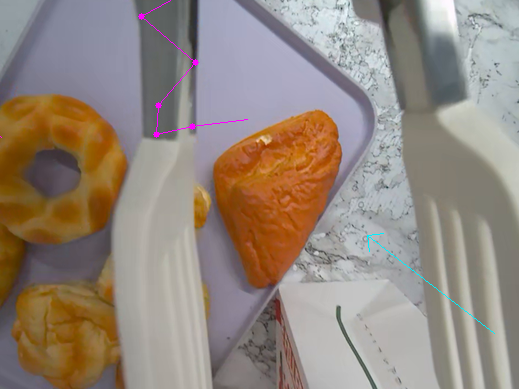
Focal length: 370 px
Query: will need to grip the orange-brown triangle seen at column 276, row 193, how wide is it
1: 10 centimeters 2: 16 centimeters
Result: 1
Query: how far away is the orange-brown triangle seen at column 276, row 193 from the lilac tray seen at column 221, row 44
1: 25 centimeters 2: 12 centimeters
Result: 2
